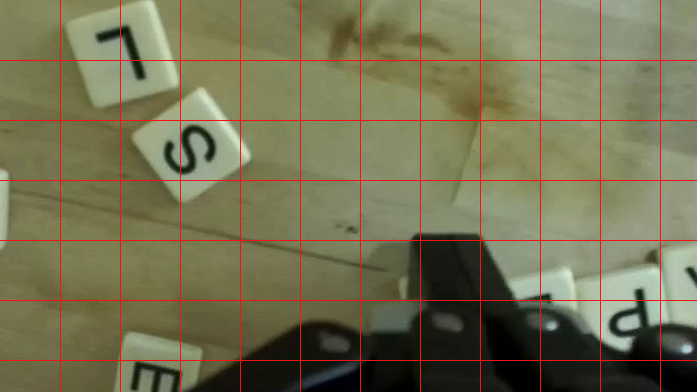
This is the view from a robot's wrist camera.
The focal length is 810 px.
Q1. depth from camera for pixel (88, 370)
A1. 19.0cm

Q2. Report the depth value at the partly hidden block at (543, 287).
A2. 18.3cm

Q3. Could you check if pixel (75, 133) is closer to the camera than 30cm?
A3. Yes

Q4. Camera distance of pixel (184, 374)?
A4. 18.7cm

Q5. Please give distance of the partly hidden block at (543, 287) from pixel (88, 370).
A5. 10.8cm

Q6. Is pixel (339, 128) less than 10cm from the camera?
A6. No

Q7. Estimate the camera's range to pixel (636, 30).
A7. 16.9cm

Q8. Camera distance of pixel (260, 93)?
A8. 17.0cm

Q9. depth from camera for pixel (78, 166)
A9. 17.5cm

